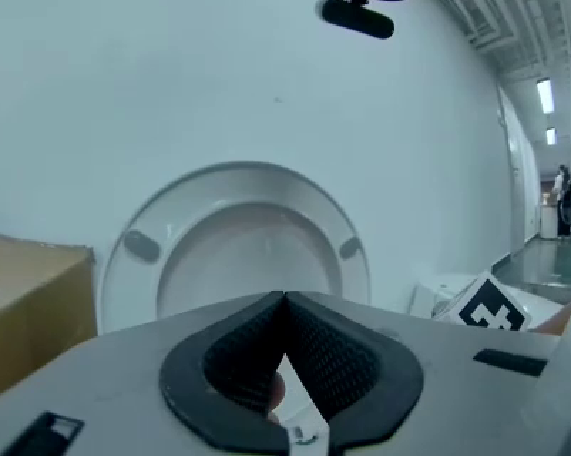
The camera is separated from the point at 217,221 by 24 cm.
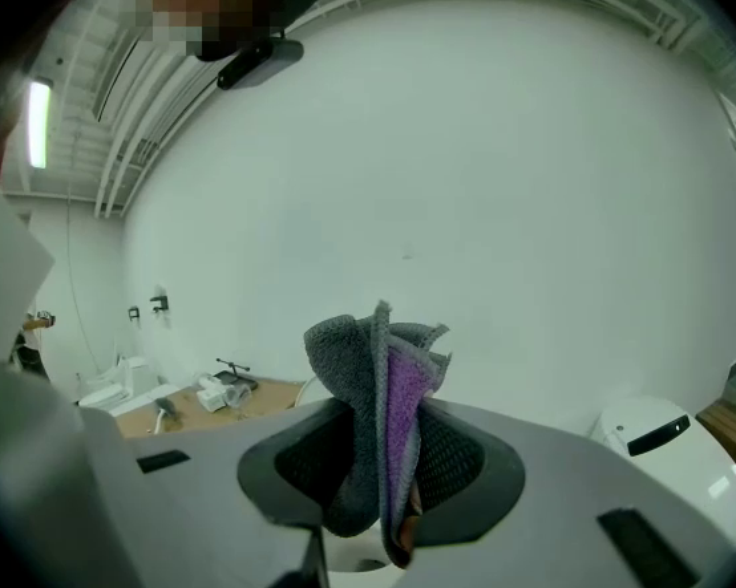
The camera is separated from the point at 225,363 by 79 cm.
